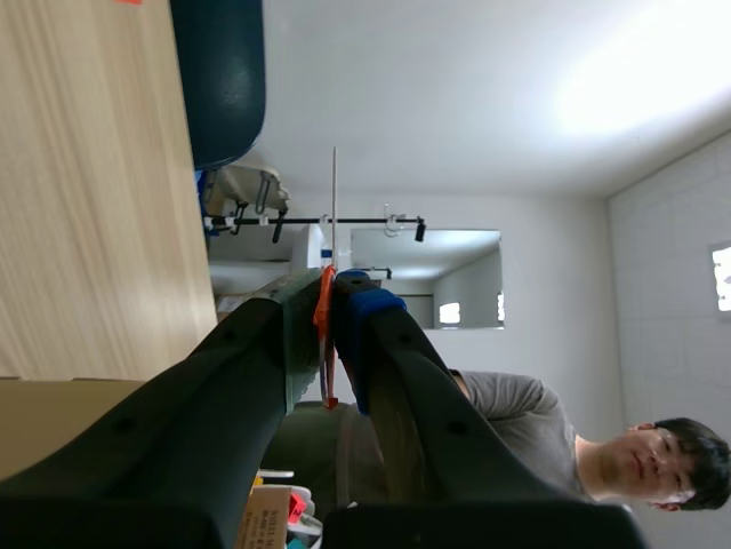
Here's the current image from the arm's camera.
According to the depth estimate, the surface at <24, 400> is 0.16 m from the camera.
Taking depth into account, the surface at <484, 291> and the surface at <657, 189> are 1.04 m apart.
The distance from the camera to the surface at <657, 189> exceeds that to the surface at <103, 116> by 1.89 m.
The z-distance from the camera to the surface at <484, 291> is 2.72 m.
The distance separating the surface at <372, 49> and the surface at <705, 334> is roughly 1.82 m.
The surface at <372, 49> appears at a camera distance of 1.32 m.
